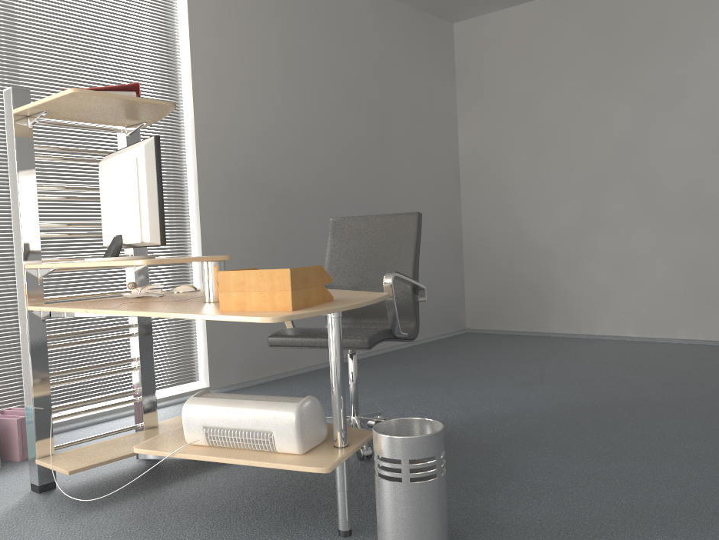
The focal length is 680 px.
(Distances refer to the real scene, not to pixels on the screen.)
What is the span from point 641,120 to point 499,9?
67.3 inches

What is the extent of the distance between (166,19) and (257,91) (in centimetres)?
75

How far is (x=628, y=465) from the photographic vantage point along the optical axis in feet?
8.61

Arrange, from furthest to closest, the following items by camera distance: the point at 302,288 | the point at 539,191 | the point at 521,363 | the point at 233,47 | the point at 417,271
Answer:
the point at 539,191 > the point at 521,363 > the point at 233,47 > the point at 417,271 > the point at 302,288

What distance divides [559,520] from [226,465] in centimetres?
140

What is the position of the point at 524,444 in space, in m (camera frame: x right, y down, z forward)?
(0.72, 0.76, 2.97)

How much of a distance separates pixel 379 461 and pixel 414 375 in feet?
8.95

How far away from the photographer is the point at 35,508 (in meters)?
2.50

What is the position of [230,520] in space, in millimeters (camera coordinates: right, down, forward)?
(-434, 841, 2294)

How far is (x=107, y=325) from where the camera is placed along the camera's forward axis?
3.88 meters

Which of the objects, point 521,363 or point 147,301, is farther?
point 521,363

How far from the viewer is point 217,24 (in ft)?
14.5

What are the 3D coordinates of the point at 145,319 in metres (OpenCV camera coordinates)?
(-0.94, 0.22, 3.02)

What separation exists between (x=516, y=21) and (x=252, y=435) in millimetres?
5202

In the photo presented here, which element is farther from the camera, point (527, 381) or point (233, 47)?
point (233, 47)

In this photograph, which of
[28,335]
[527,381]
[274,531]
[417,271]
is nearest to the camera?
[274,531]

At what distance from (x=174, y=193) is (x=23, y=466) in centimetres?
184

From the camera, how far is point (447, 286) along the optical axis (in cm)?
644

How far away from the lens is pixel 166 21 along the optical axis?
420cm

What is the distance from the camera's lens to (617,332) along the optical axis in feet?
18.8

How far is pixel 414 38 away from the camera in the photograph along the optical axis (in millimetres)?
6086

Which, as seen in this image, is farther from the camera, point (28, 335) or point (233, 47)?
point (233, 47)

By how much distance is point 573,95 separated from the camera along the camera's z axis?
5.86 m
